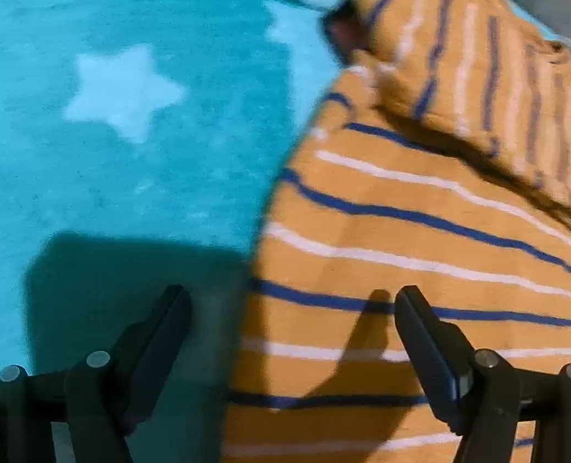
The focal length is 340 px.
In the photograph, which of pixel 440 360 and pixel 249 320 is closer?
pixel 440 360

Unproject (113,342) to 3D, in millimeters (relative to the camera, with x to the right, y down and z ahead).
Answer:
(-64, 43, 110)

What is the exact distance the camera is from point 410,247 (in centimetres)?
13.6

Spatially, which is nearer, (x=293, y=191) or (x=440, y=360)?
(x=440, y=360)

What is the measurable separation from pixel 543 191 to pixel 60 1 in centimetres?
29.9

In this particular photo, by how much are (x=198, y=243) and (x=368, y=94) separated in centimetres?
9.9

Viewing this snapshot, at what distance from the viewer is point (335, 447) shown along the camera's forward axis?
0.111 meters

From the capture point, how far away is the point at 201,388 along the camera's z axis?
115 mm

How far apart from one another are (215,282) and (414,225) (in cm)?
8.5

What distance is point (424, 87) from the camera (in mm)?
134

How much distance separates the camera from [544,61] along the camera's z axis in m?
0.179

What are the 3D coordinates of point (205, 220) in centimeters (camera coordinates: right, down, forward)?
(-3.1, -0.4, 12.7)

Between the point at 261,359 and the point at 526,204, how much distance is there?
167 millimetres

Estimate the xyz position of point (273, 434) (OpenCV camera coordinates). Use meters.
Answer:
(-0.005, 0.075, 0.108)

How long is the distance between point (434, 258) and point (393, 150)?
53 mm

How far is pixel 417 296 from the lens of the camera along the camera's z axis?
0.339ft

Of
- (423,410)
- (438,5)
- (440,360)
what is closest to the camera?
(440,360)

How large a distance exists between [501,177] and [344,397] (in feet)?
0.455

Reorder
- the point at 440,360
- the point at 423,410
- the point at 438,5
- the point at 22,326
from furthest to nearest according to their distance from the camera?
1. the point at 438,5
2. the point at 423,410
3. the point at 22,326
4. the point at 440,360

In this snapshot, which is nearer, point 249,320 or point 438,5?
point 249,320

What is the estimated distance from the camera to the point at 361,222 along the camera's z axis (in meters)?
0.135

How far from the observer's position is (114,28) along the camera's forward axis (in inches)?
5.15

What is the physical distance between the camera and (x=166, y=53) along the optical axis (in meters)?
0.136
